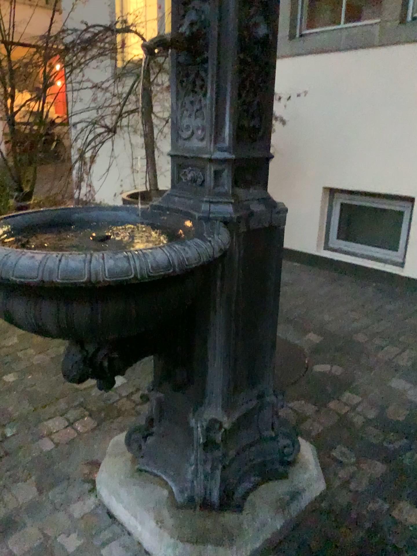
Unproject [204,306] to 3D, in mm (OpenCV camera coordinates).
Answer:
(-10, 97, 1307)

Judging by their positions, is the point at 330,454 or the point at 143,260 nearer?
the point at 143,260

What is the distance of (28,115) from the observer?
271 centimetres

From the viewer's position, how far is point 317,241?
4.06 m

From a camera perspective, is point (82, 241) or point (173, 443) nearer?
point (82, 241)

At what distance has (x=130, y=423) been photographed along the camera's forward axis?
1.90m

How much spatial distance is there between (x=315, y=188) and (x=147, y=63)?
2.01 meters

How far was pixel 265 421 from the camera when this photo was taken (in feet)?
5.27

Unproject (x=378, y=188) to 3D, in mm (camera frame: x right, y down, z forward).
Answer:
(1302, -634, 3531)

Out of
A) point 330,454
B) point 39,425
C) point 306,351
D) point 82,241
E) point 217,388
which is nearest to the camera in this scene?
point 82,241

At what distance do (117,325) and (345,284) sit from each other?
9.58 feet

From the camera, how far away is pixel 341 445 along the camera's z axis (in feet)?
6.13

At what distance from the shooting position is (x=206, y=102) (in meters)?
1.23

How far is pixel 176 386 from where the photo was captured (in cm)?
152

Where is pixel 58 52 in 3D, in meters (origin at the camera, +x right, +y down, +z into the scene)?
(-0.88, -1.29, 2.72)

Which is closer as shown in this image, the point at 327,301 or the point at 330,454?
the point at 330,454

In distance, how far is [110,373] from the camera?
124cm

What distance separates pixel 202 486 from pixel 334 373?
1154 millimetres

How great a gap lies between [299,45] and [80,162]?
7.16ft

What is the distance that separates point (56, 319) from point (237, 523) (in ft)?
2.89

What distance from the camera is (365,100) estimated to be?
344cm

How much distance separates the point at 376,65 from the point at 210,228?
2.86m

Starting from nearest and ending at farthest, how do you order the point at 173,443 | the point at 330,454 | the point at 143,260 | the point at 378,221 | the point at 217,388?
1. the point at 143,260
2. the point at 217,388
3. the point at 173,443
4. the point at 330,454
5. the point at 378,221
